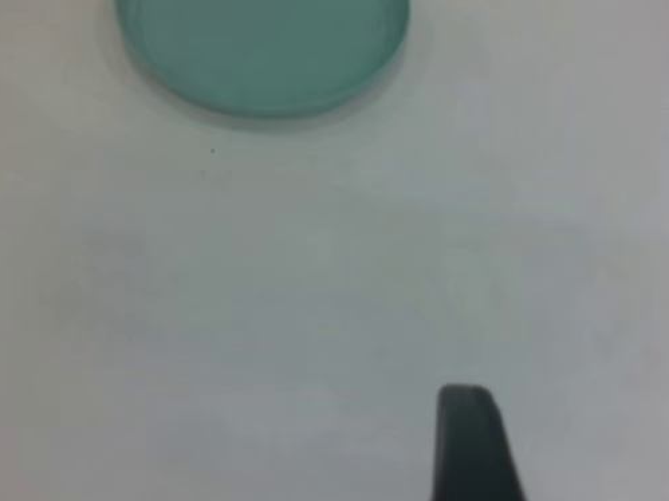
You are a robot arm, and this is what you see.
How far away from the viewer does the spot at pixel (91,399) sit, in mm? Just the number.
433

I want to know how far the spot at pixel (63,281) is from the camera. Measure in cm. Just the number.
46.7

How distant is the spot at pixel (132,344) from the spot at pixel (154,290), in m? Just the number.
0.036

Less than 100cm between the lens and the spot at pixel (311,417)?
Yes.

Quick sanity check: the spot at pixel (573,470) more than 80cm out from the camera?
No.

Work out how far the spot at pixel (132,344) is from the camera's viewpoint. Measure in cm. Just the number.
45.1

